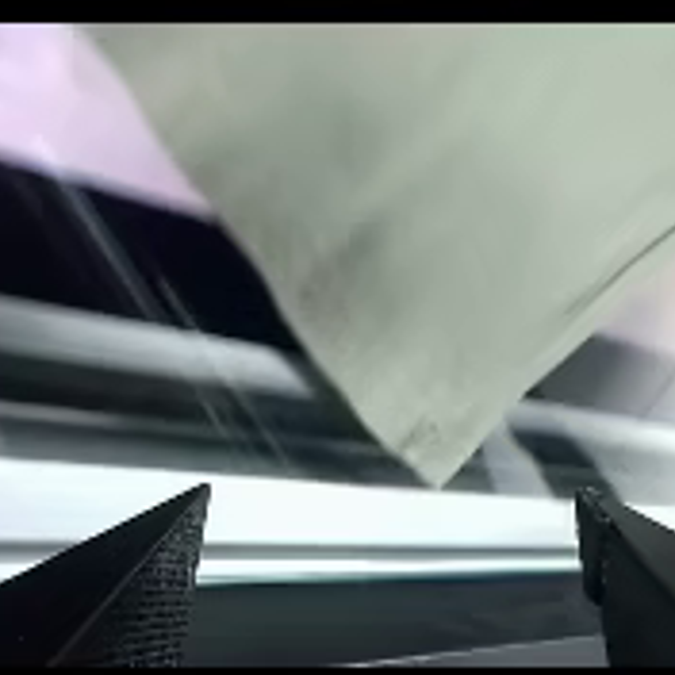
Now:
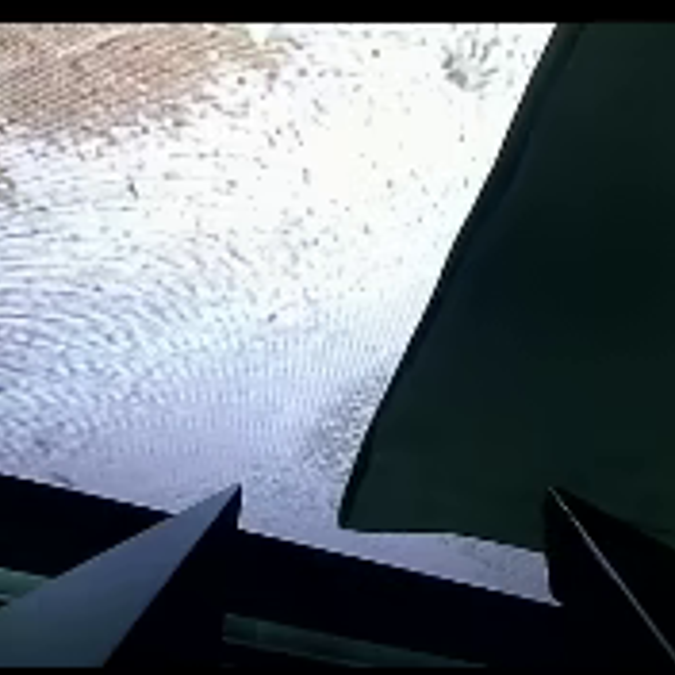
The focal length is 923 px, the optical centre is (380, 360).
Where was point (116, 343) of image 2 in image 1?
out of view
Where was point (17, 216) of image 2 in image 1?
out of view
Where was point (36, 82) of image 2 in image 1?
out of view
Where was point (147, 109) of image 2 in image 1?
out of view
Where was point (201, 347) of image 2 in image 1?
out of view
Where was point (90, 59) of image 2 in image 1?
out of view
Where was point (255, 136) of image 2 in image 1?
out of view
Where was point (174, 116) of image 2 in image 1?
out of view
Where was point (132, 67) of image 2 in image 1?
out of view
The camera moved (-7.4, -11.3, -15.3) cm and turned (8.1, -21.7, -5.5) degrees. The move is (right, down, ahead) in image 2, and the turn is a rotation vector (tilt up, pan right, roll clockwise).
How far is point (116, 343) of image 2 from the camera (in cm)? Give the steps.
In image 1: out of view, so can't triangulate
Depth ≈ 25.1 cm
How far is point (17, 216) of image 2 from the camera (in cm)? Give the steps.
In image 1: out of view, so can't triangulate
Depth ≈ 22.7 cm
